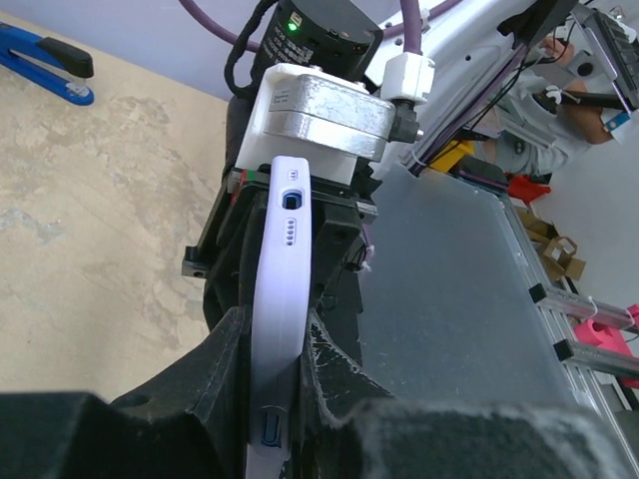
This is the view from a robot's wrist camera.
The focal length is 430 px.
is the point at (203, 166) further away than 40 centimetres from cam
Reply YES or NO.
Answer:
YES.
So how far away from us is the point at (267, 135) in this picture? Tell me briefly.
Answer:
Depth: 18.6 centimetres.
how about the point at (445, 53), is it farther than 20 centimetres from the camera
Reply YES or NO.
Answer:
YES.
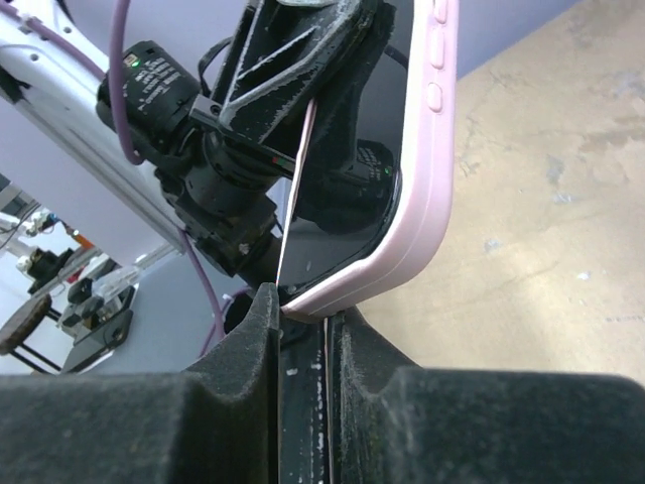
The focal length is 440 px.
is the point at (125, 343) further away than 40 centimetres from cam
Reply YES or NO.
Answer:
YES.
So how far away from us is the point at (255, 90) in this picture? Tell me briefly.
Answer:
Depth: 17.4 centimetres.
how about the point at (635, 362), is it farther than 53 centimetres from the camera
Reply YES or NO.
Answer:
NO.
